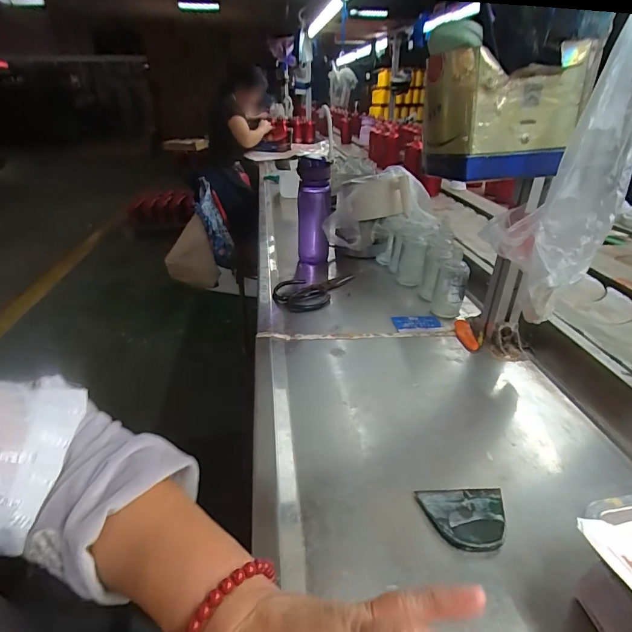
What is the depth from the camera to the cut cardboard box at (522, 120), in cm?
49.7
